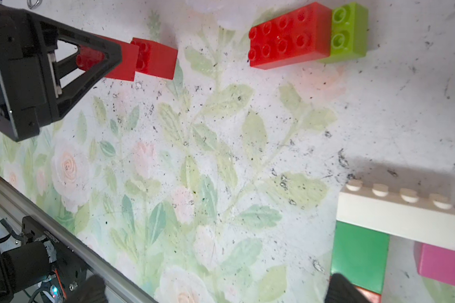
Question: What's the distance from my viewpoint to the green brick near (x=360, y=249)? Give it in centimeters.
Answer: Roughly 17.6cm.

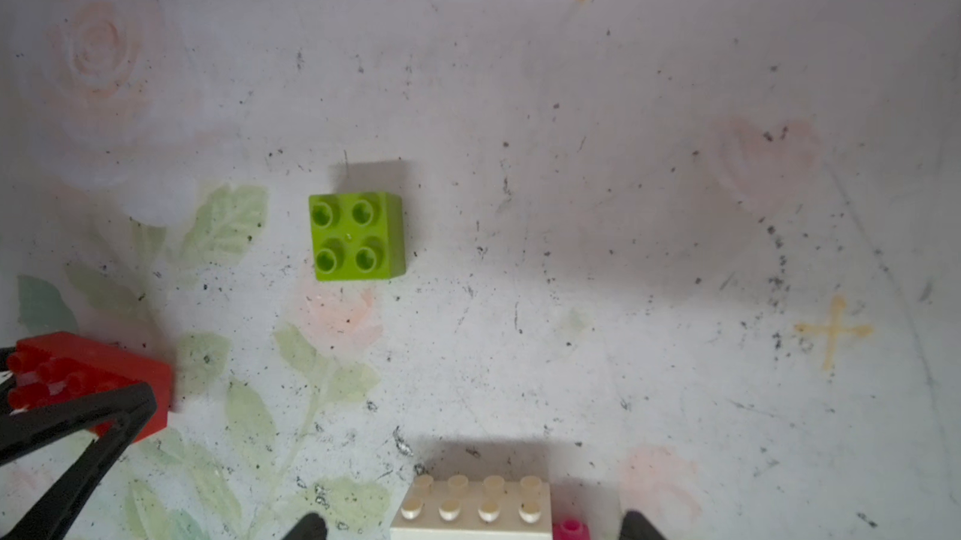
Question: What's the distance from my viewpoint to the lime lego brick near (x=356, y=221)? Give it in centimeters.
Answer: Roughly 15.1cm.

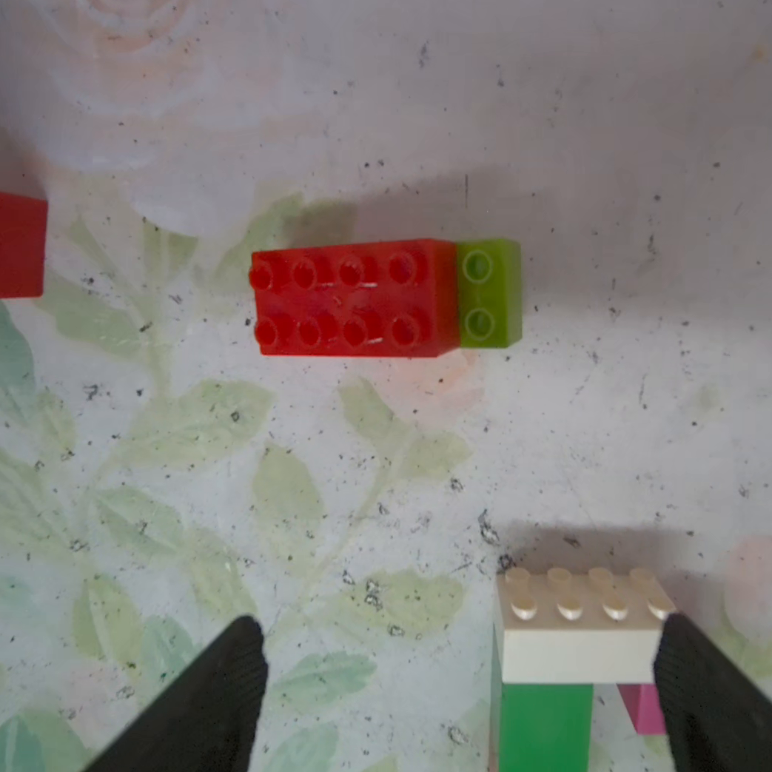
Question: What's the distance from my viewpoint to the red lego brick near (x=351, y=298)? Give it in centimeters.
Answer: Roughly 15.1cm.

